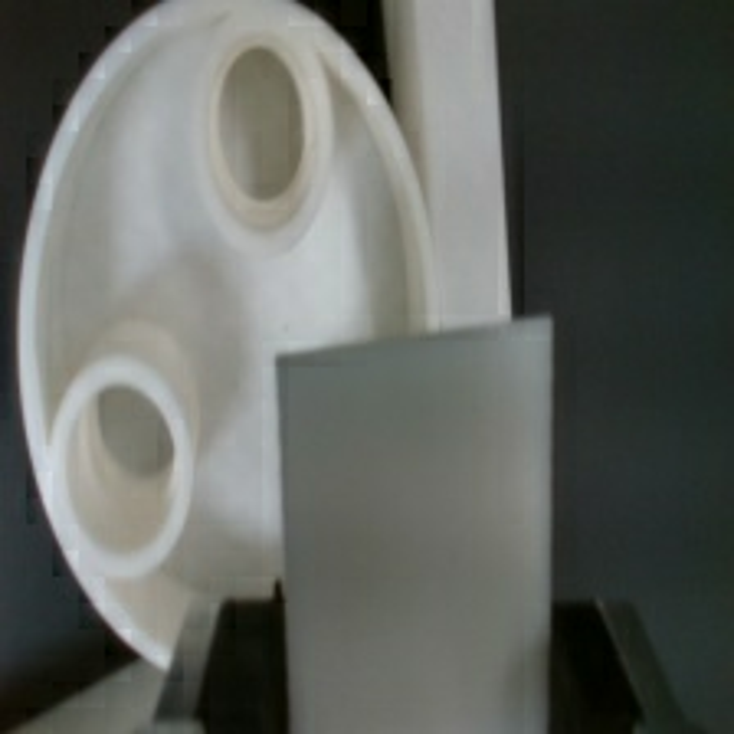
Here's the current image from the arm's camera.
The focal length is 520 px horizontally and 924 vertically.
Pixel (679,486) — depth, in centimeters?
20.7
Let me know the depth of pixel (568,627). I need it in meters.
0.082
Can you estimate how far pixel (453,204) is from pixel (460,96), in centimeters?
1.5
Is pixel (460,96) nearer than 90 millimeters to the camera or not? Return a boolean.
False
